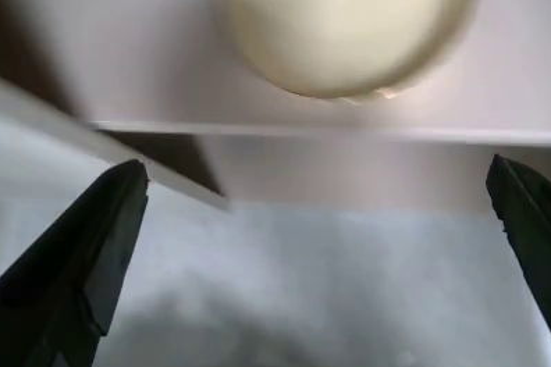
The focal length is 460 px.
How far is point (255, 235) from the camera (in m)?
0.64
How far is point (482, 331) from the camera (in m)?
0.56
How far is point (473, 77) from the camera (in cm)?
26.6
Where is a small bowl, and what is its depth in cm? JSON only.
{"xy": [351, 9], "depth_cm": 27.9}
